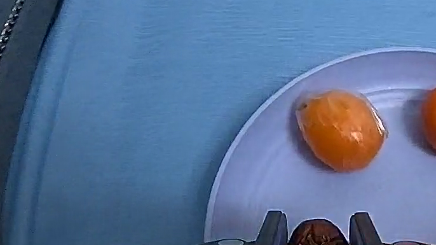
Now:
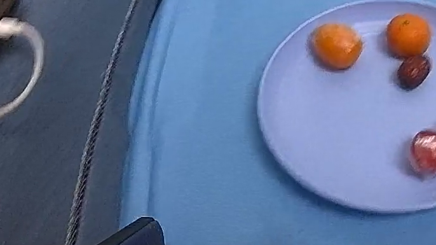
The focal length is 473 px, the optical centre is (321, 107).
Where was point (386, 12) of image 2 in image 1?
[414, 69]
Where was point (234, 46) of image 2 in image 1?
[165, 103]
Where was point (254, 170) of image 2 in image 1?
out of view
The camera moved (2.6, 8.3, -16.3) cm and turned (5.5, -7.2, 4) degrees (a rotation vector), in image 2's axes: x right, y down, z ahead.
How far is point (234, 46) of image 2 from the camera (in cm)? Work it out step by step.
In image 1: (165, 103)
Lens distortion: too large to triangulate
Estimated depth ~ 42.1 cm
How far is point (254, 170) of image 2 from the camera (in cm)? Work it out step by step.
In image 1: out of view, so can't triangulate
Estimated depth ~ 34.3 cm
